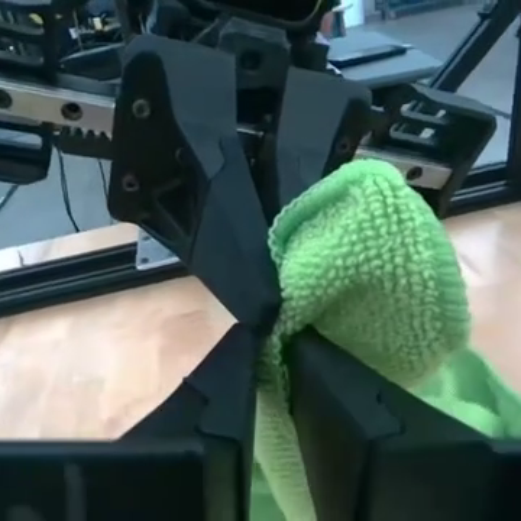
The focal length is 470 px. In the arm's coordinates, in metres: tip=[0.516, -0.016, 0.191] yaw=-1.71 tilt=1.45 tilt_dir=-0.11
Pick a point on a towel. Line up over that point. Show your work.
Towel: at (371, 275)
Going straight down, the gripper lands at: (272, 346)
Error right in the picture ≈ 0.021 m
Error up in the picture ≈ -0.012 m (as if seen from straight overhead; perspective puts the point's pixel above the landing spot)
Picture right, in the arm's axes = (cos(yaw), sin(yaw)) = (cos(-1.71), sin(-1.71)) = (-0.139, -0.990)
Picture up, in the arm's axes = (-sin(yaw), cos(yaw)) = (0.990, -0.139)
Move = error right × picture right + error up × picture up = 0.021 × (-0.139, -0.990) + (-0.012) × (0.990, -0.139) = (-0.015, -0.019) m
Goal = tip + move = (0.516, -0.016) + (-0.015, -0.019) = (0.501, -0.035) m
Distance to move = √((-0.015)² + (-0.019)²) = 0.024 m
Lined up before the move (within 0.02 m)? 0.024 ≥ 0.02, so no
